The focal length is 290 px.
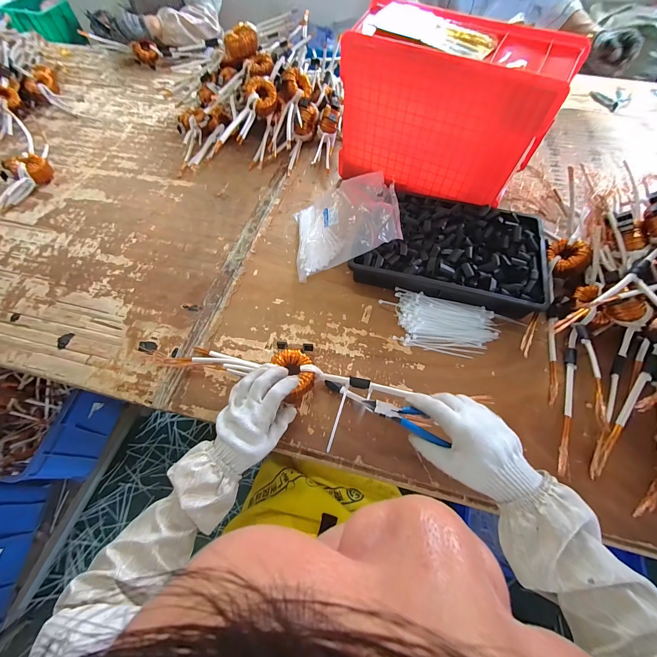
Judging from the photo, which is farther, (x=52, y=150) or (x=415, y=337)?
(x=52, y=150)

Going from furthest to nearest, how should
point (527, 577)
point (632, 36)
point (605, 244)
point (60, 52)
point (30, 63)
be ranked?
1. point (60, 52)
2. point (30, 63)
3. point (632, 36)
4. point (605, 244)
5. point (527, 577)

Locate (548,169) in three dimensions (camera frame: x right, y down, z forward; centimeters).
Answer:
(59.7, -43.2, 78.9)

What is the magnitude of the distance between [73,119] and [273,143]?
0.695 m

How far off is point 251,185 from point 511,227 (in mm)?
611

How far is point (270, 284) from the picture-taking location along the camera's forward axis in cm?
60.9

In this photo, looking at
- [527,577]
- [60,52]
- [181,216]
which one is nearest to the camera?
[527,577]

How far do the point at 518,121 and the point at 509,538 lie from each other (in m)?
0.617

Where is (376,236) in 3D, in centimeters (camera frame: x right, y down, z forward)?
(8.6, -16.5, 52.0)

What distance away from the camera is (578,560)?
0.279 meters

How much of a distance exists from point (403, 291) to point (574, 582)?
0.448 m

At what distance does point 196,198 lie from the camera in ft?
2.405

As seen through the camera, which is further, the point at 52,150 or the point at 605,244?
the point at 52,150

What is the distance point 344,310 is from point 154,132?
835 millimetres

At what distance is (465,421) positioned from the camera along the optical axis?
335 mm

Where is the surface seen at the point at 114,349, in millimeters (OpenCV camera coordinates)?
(-392, 38, 535)

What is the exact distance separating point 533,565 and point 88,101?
152.4 centimetres

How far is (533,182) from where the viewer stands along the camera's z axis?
75.7cm

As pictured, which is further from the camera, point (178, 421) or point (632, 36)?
point (178, 421)

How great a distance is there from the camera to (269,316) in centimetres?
57.0

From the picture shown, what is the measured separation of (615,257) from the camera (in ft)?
1.745

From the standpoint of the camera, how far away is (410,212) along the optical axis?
634 mm

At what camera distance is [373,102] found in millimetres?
578
